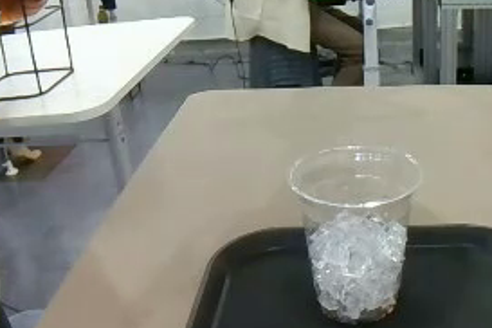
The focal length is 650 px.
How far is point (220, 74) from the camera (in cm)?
365.9
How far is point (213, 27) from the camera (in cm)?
403.2
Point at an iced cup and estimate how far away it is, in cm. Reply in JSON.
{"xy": [361, 244], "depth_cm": 41.6}
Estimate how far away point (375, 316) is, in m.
0.457
